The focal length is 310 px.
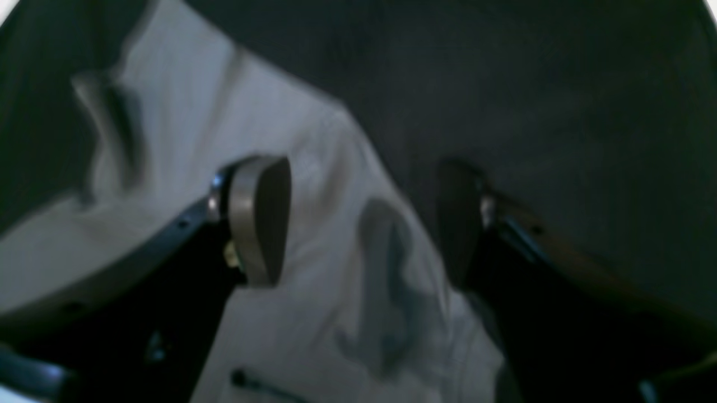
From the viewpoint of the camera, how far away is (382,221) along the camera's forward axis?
19.3 centimetres

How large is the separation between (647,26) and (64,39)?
469 millimetres

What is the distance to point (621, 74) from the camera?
0.531 ft

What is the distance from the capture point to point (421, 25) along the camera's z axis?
0.646ft

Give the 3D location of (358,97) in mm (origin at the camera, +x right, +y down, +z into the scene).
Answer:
(-1, -69, 205)

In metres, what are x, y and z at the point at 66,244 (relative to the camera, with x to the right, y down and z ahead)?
(-0.263, 0.039, 0.273)

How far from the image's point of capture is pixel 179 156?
0.243 m

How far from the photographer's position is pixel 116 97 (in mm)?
270

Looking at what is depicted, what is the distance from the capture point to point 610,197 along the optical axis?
158 millimetres

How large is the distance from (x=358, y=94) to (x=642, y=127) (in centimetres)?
15.8

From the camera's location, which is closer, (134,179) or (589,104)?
(589,104)

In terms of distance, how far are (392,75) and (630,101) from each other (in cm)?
13.1

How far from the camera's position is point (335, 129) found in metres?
0.206

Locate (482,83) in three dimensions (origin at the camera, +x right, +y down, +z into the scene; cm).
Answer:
(7.4, -7.1, 18.3)

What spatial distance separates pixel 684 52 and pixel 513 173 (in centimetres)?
10.2

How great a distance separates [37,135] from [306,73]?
11.49 inches

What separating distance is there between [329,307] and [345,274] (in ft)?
0.077

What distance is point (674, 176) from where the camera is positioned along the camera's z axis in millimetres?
151

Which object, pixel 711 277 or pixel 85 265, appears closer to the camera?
pixel 711 277

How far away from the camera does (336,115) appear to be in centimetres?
20.7

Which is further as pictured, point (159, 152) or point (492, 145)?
point (159, 152)
